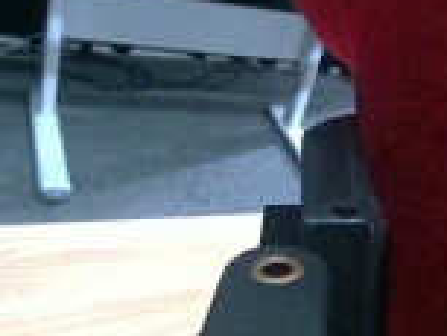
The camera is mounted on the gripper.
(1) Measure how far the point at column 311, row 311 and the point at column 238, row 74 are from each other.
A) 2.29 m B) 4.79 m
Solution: A
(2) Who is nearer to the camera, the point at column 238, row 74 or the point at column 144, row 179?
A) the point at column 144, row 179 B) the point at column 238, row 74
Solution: A
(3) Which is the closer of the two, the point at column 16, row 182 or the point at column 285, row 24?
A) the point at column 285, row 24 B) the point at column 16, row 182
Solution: B
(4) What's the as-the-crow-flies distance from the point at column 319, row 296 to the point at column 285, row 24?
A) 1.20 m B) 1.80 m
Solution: B
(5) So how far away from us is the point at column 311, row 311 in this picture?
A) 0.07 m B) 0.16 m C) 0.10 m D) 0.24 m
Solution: A
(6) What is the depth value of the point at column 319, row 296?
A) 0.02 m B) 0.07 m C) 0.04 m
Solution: B
